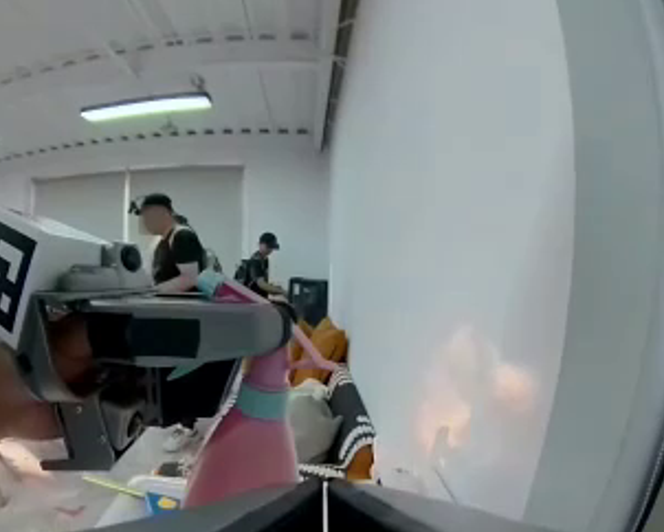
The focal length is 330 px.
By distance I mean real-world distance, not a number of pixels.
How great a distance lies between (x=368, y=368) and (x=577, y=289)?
2.990 ft

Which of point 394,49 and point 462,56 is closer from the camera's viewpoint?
point 462,56

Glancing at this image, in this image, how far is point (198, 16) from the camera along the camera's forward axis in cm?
187.0

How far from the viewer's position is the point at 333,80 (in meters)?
2.54

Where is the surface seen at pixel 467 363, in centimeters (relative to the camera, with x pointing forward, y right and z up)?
(41.7, 18.3, -12.9)

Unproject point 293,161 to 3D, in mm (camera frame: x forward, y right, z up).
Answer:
(3697, -427, 1177)

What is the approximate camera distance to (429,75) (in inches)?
24.27

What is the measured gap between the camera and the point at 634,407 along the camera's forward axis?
21.3 centimetres

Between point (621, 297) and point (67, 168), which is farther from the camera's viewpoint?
point (67, 168)

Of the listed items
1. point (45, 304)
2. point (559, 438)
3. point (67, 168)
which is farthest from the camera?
point (67, 168)

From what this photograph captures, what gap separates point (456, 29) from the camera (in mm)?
481

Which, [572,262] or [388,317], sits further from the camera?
[388,317]

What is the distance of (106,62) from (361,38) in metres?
2.00

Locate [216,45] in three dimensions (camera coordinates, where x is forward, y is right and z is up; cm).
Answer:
(214.9, -81.3, 160.6)

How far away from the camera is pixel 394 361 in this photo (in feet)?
2.55

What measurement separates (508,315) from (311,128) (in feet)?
12.36

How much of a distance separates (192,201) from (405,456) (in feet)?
12.04

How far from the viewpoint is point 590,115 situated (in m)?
0.25

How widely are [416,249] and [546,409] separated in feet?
1.49

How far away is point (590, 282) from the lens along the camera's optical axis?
0.24m

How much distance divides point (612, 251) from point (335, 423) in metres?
0.99

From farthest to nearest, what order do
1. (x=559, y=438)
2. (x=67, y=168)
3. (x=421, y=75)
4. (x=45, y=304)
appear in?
(x=67, y=168), (x=421, y=75), (x=559, y=438), (x=45, y=304)

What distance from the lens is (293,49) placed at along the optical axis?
7.257ft
